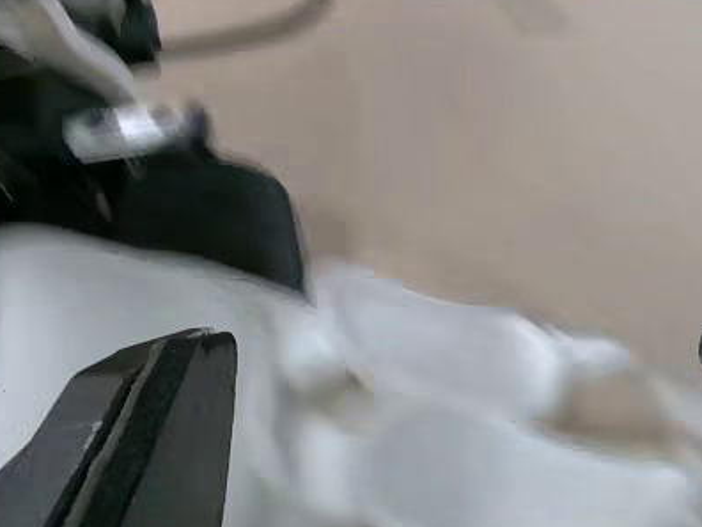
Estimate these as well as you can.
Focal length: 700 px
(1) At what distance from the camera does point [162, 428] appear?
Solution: about 71 mm
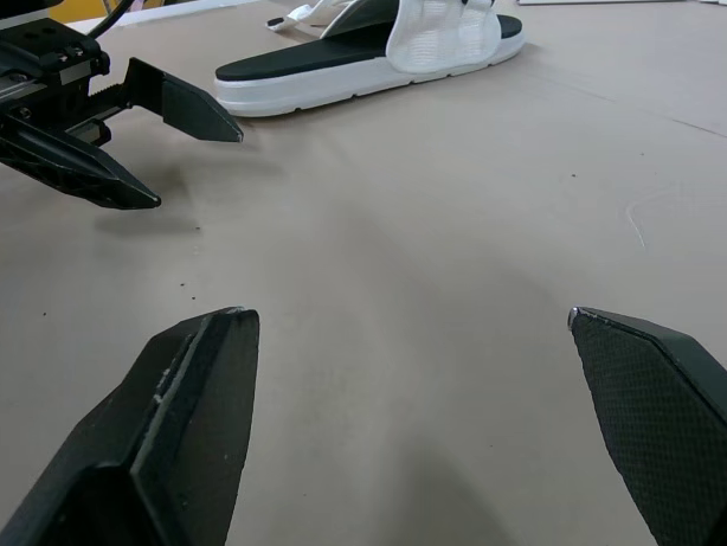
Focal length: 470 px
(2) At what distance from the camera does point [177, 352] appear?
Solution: about 69 mm
